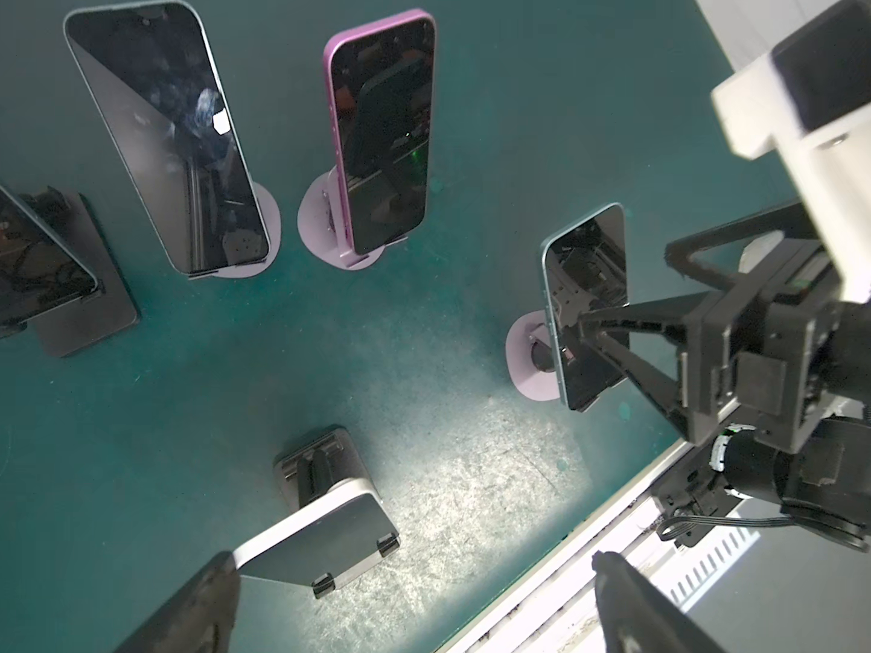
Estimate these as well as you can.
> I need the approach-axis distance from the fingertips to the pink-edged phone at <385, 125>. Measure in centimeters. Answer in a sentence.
The approach-axis offset between the TCP and the pink-edged phone at <385, 125> is 22.7 cm.
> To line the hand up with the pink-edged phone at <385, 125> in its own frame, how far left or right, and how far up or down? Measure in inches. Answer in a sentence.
To center the pink-edged phone at <385, 125> on the tool axis, the gripper moves 0.6 in left and 3.5 in up.
